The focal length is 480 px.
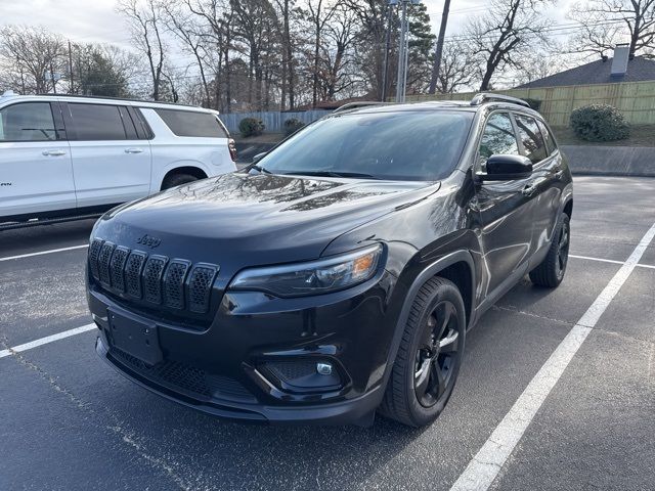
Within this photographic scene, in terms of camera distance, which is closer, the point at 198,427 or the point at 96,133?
the point at 198,427

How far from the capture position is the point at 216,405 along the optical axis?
207 cm

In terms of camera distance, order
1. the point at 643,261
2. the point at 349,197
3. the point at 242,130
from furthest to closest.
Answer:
the point at 242,130 > the point at 643,261 > the point at 349,197

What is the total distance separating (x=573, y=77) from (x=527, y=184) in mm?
37773

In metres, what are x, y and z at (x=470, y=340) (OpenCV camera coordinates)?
(1.10, 0.73, 3.71)

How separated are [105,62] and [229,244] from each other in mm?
61365

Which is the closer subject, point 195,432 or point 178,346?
point 178,346

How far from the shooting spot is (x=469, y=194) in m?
2.84

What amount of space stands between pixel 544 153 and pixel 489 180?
6.19 feet

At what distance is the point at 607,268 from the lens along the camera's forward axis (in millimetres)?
5672

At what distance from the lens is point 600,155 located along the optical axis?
2141 cm

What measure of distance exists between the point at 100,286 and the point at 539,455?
2.39m

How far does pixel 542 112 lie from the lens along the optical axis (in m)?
27.2

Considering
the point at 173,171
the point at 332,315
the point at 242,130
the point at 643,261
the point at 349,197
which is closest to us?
the point at 332,315

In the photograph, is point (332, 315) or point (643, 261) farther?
point (643, 261)

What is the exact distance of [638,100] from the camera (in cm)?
2455

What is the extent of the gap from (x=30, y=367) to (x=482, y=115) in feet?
11.7

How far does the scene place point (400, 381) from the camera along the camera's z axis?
2250 mm

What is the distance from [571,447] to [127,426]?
7.66ft

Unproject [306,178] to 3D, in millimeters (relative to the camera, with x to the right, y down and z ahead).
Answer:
(-134, -429, 3076)

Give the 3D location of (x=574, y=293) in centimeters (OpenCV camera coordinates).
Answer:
(248, 48, 482)

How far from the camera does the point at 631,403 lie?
284cm

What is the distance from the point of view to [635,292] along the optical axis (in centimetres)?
482
